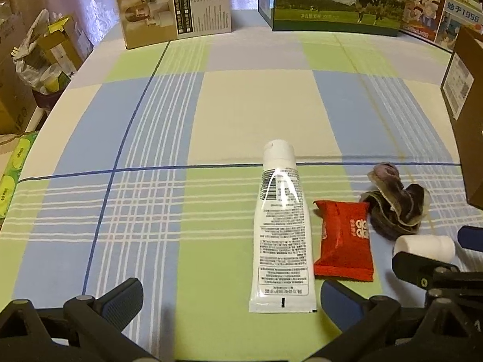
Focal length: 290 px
The white tube at (x=282, y=285) width in m? Digits only.
0.041
Where along the depth axis is the red packet, counting from the camera in m? Digits only.
0.192
